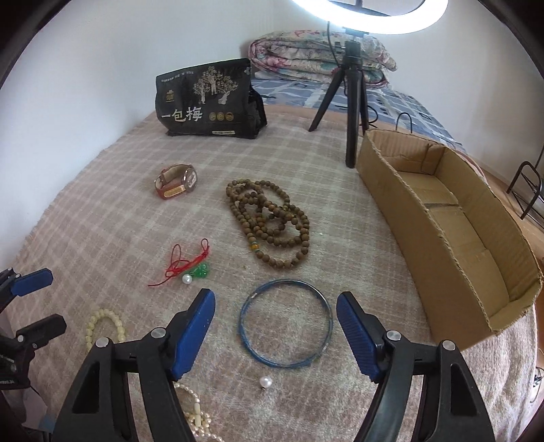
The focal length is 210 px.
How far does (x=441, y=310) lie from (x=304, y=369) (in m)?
0.112

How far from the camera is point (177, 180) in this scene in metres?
0.268

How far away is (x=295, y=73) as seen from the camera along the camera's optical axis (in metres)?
0.828

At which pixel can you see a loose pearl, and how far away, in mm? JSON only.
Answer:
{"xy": [265, 381], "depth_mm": 115}

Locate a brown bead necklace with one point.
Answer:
(272, 218)

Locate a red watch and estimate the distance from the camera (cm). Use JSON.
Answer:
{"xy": [177, 185], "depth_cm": 23.4}

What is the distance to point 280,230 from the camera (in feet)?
0.642

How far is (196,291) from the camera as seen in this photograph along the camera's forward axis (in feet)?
0.535

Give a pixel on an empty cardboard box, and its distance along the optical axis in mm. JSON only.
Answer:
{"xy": [452, 238], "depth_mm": 180}

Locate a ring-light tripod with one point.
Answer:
(352, 102)

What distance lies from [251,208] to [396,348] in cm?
19.0

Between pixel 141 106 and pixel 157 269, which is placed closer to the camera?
pixel 157 269

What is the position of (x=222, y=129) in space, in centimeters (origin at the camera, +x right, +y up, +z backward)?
(-9.1, 19.4, -33.6)

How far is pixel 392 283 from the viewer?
16.0 cm

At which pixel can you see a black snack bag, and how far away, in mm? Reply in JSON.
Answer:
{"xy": [207, 99], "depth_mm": 309}

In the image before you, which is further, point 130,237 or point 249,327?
point 130,237

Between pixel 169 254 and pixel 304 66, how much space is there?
3.566ft

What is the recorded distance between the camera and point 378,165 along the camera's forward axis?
18.5 cm

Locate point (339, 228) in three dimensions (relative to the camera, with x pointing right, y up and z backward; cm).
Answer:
(6.6, 0.8, -20.1)

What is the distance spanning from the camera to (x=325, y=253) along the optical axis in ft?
0.596

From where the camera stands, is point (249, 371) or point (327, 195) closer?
point (249, 371)

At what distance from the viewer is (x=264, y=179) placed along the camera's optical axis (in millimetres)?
256

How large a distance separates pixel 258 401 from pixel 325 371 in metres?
0.051
